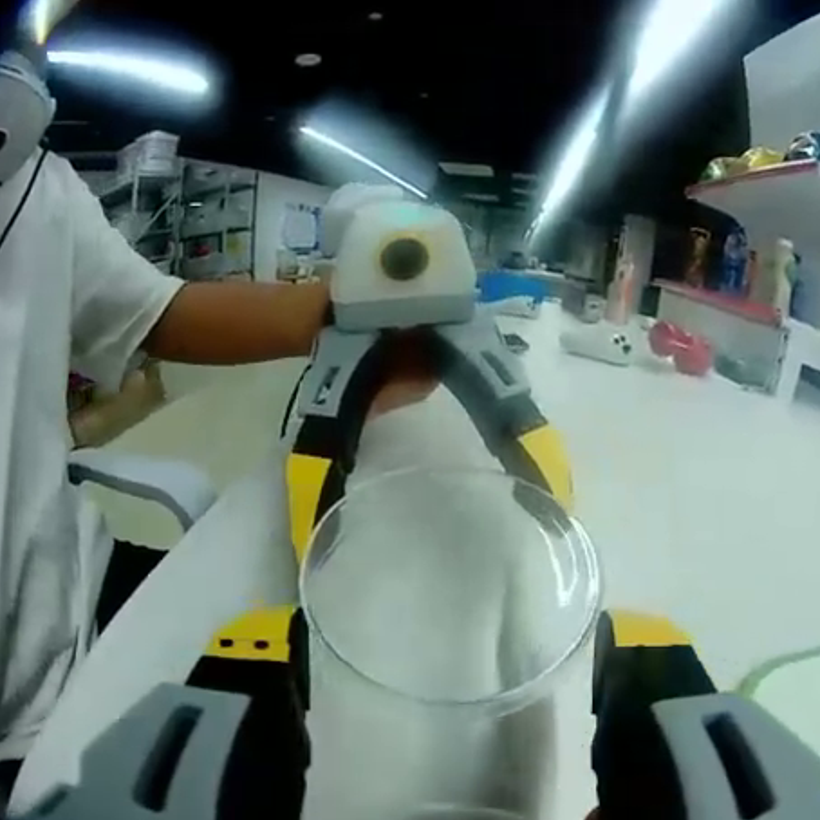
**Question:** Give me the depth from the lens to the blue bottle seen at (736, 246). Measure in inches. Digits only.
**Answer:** 27.3

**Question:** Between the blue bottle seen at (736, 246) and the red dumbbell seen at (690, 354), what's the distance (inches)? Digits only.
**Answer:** 19.0

